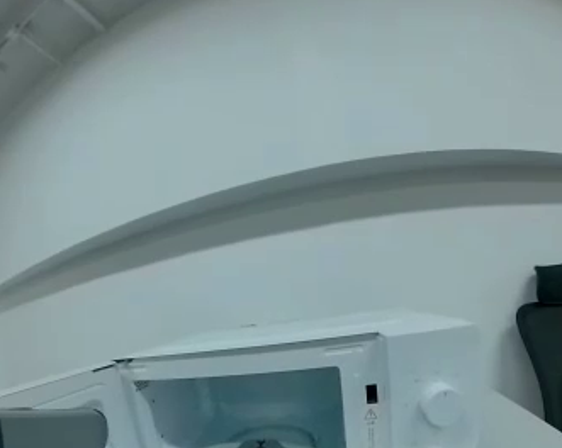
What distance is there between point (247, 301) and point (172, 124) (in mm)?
802

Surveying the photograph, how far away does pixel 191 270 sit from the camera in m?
1.043

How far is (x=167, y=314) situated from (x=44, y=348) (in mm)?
1058

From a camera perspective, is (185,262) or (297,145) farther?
(185,262)

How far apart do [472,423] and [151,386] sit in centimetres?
41.5

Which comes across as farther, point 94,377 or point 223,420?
point 223,420

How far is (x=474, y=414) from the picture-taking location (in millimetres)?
165

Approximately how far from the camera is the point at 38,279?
1.244 meters

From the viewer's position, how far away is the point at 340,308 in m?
0.892

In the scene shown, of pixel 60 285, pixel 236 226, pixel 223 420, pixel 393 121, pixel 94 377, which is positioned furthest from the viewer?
pixel 60 285

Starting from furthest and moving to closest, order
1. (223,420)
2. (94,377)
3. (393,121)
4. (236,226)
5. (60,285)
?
(60,285), (236,226), (393,121), (223,420), (94,377)

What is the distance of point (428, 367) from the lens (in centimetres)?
18.9

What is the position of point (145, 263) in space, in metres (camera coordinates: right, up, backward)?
(-0.627, -0.156, -1.097)

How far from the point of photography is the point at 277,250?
99.7 cm

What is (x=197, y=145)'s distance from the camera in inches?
39.68

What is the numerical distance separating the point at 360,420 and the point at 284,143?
2.868 feet

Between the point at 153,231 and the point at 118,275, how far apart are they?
29.5 centimetres

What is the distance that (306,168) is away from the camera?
2.939 feet

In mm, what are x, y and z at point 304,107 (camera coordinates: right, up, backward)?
(87, 425, -963)

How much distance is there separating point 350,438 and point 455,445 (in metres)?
0.112

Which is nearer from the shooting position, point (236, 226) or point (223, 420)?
point (223, 420)

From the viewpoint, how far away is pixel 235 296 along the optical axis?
97.7cm

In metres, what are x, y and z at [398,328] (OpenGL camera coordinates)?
(0.119, -0.097, -0.229)
